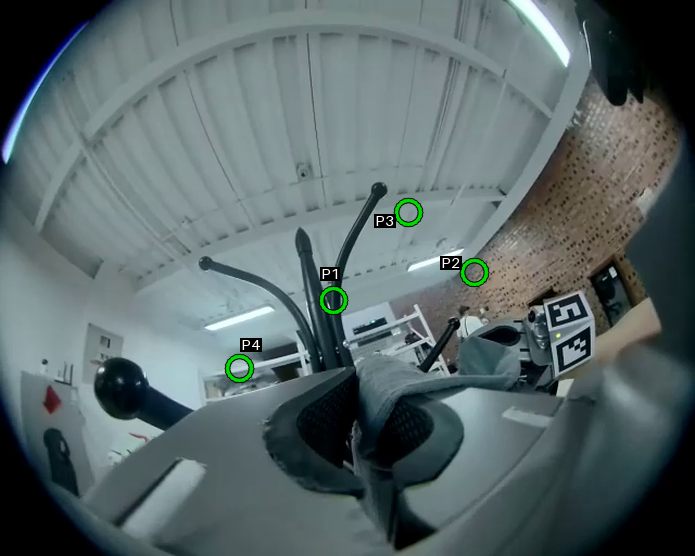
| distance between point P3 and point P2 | 2.23 m |
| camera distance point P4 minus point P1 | 1.87 m |
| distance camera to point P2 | 2.98 m |
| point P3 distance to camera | 1.93 m |
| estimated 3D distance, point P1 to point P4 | 2.88 m |
